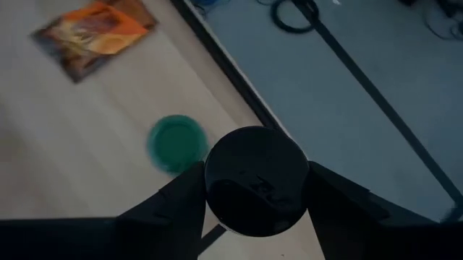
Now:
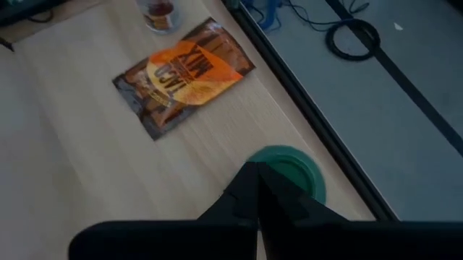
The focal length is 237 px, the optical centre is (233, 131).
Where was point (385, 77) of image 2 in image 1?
[324, 48]
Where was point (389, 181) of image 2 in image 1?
[328, 141]
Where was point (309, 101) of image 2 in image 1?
[226, 59]
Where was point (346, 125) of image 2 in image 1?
[291, 93]
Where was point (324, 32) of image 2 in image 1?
[268, 5]
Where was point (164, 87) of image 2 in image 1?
[79, 39]
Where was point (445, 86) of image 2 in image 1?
[373, 55]
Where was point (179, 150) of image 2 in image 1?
[97, 91]
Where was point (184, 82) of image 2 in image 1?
[97, 35]
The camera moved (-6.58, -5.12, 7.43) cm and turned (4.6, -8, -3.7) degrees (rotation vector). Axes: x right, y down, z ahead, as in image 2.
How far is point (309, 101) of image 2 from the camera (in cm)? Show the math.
Match in image 1: (226, 59)
Lens distortion: small
Without the rotation = (226, 59) rotated by (-4.6, 8, 3.7) degrees = (263, 80)
Shift in x = 263 - 309 = -46 px
Pixels from centre = 263 - 233 = 30 px
Depth = (focal length × move right - pixels from centre × move ahead) / shift = (237 × (-6.58) - 30 × 7.43) / (-46) = (-1559.46 - 222.9) / (-46) = -1782.36 / (-46) = 38.7 cm
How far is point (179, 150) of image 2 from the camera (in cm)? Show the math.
Match in image 1: (97, 91)
Lens distortion: small
Without the rotation = (97, 91) rotated by (-4.6, 8, 3.7) degrees = (141, 105)
Shift in y = 105 - 150 = -45 px
Pixels from centre = 105 - 131 = -26 px
Depth = (focal length × move down - pixels from centre × move ahead) / shift = (237 × (-5.12) - (-26) × 7.43) / (-45) = (-1213.44 - (-193.18)) / (-45) = -1020.26 / (-45) = 22.7 cm
